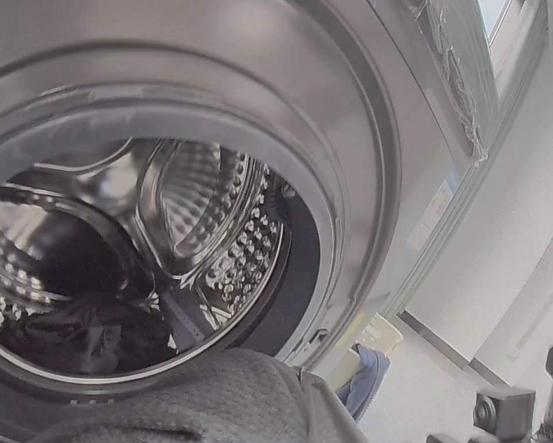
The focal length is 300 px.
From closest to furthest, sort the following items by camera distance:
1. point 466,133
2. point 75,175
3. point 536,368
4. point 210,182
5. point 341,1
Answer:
point 341,1
point 466,133
point 75,175
point 210,182
point 536,368

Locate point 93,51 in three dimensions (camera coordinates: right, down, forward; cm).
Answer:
(-7.4, -6.8, 9.9)

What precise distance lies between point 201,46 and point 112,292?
1.629ft

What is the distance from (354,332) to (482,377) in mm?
2366

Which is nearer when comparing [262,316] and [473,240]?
[262,316]

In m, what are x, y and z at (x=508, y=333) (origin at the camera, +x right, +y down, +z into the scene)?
(1.747, 0.852, 1.805)

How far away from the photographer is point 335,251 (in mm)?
251

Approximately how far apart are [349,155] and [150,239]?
0.376m

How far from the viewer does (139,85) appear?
113 mm

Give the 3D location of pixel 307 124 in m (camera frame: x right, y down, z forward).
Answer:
(0.019, -0.061, 0.179)

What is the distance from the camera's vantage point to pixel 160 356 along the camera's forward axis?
38.0 cm

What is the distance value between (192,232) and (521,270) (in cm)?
225.4

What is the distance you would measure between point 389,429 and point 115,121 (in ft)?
4.087

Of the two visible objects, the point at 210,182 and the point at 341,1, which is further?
the point at 210,182

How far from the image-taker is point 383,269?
0.318 m

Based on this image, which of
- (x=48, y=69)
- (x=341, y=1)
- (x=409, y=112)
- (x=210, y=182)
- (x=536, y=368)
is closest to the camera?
(x=48, y=69)

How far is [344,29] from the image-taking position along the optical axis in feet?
0.478

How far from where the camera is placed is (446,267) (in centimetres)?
207.9

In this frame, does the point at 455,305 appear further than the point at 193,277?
Yes

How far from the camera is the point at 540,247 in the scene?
165.6 cm

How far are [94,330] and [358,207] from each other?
0.328m

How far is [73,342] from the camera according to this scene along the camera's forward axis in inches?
11.51

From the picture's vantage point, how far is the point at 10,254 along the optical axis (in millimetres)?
367
